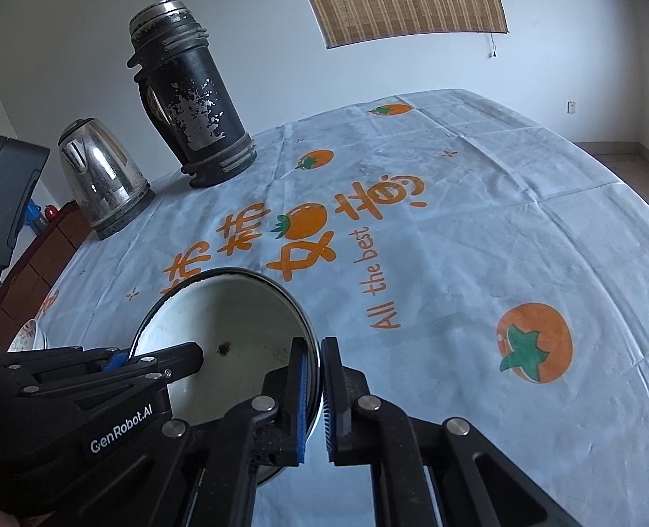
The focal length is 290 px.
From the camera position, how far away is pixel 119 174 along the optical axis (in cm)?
43.8

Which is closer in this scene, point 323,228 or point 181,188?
point 323,228

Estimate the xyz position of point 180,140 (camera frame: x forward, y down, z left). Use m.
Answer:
(0.387, -0.197, 0.225)

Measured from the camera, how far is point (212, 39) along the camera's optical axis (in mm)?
1156

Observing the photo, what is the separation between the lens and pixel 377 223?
0.243 meters

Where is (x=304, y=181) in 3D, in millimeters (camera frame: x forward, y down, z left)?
(339, -99, 23)

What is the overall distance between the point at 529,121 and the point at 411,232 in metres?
0.345

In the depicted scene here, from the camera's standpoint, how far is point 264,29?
1159mm

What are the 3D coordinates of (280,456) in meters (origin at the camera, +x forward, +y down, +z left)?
(0.063, 0.050, 0.011)

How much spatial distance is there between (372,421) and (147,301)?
0.268m

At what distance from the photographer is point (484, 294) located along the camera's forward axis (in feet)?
0.537

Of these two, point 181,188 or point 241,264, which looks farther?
point 181,188

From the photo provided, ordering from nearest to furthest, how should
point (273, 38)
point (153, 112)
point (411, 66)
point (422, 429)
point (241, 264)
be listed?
point (422, 429) → point (241, 264) → point (153, 112) → point (273, 38) → point (411, 66)

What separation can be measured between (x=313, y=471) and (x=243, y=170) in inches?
16.70

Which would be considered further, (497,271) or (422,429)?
(497,271)

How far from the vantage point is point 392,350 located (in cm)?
15.6

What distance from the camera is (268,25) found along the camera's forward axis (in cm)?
114.4

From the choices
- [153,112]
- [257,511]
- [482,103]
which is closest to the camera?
[257,511]

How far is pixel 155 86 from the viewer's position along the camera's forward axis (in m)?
0.321

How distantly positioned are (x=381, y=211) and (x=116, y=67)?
78.52 inches

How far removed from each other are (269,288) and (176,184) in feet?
1.647

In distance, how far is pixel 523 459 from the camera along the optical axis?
0.089 meters

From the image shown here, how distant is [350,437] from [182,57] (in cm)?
46.2
